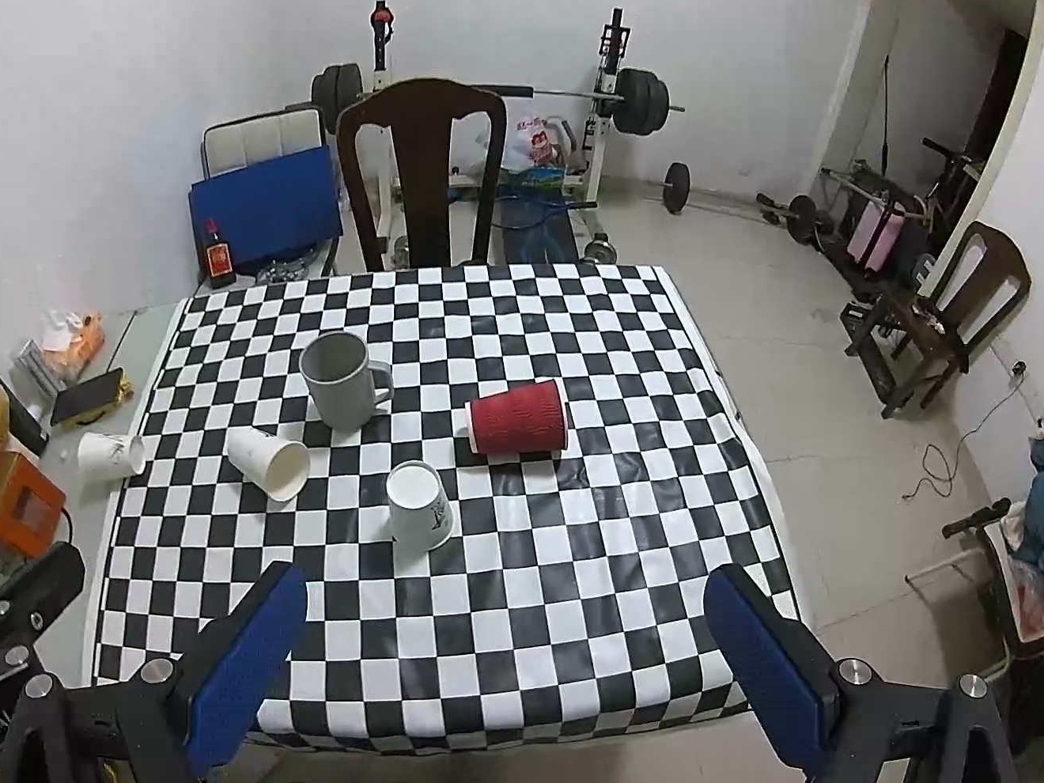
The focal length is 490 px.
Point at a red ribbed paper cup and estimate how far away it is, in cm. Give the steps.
Pixel: (518, 416)
Edges: (506, 390), (517, 458)
Size in the image = sqrt((517 - 506)**2 + (458 - 390)**2) = 69 px
Physical size ~ 8.2 cm
Depth = focal length * physical size / size in the image = 490 * 8.2 / 69 = 58.2 cm
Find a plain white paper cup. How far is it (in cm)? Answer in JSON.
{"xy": [269, 463], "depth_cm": 49.8}
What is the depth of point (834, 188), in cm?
239.1
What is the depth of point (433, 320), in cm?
73.9
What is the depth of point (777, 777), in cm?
89.3
